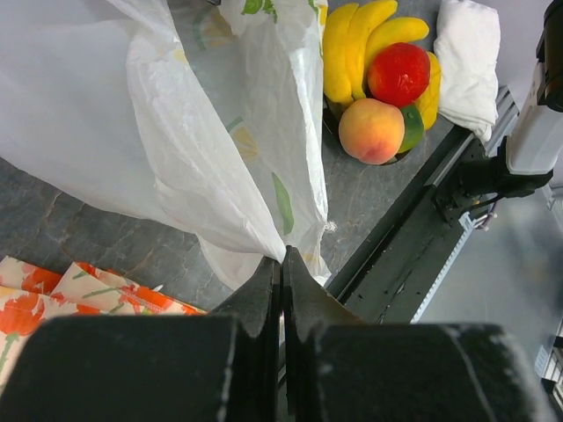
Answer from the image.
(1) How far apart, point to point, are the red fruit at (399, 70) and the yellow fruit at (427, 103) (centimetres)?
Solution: 11.8
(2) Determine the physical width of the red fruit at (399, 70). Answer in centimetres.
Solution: 7.4
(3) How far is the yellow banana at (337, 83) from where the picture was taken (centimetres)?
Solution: 40.5
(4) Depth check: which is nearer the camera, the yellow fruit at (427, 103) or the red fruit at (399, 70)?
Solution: red fruit
